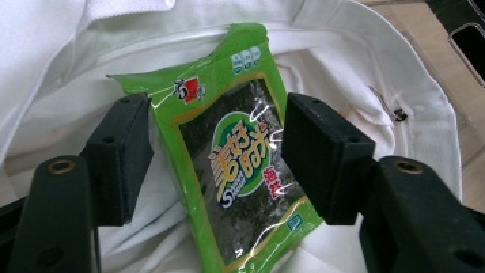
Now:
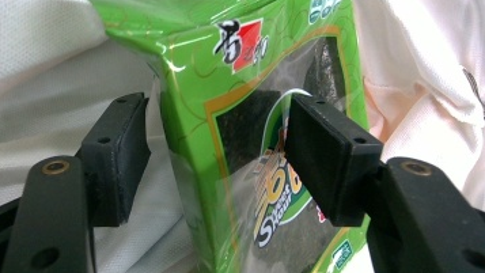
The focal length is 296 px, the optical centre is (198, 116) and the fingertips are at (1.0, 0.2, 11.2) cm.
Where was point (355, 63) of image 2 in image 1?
[282, 93]
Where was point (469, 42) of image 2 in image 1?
[375, 70]
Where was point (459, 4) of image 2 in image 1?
[362, 46]
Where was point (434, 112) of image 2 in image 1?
[358, 120]
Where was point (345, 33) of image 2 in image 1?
[271, 75]
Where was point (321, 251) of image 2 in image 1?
[277, 219]
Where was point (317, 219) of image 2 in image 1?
[270, 196]
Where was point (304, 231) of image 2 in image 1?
[261, 203]
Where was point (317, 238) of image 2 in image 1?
[272, 209]
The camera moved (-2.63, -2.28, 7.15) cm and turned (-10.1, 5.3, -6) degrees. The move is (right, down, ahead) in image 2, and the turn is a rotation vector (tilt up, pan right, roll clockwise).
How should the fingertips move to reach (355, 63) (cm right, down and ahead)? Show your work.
In image 1: (282, 93)
Lens distortion: small
Corrected for the turn = (282, 93) rotated by (10.1, -5.3, 6) degrees = (260, 48)
Shift in x = 260 − 355 = -95 px
Pixels from centre = 260 − 198 = 62 px
Depth = (focal length × move right − pixels from centre × move ahead) / shift = (296 × (-2.63) − 62 × 7.15) / (-95) = (-778.48 − 443.3) / (-95) = -1221.78 / (-95) = 12.9 cm
Right of the camera = (x − centre x) × depth / focal length = (355 − 198) × 12.9 / 296 = 6.8 cm
Down from the camera = (y − centre y) × depth / focal length = (63 − 116) × 12.9 / 296 = -2.3 cm
From the fingertips = (right, down, depth) − fingertips = (6.8, -2.3, 12.9) − (1.0, 0.2, 11.2) = (5.8, -2.5, 1.7) cm
Between the fingers? no
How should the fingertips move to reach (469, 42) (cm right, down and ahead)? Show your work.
In image 1: (375, 70)
Lens distortion: small
Corrected for the turn = (375, 70) rotated by (10.1, -5.3, 6) degrees = (352, 36)
Shift in x = 352 − 469 = -117 px
Pixels from centre = 352 − 198 = 154 px
Depth = (focal length × move right − pixels from centre × move ahead) / shift = (296 × (-2.63) − 154 × 7.15) / (-117) = (-778.48 − 1101.1) / (-117) = -1879.58 / (-117) = 16.1 cm
Right of the camera ≈ 14.9 cm
Down from the camera ≈ -4.1 cm
From the fingertips = (right, down, depth) − fingertips = (14.9, -4.1, 16.1) − (1.0, 0.2, 11.2) = (13.9, -4.3, 4.9) cm
Between the fingers? no
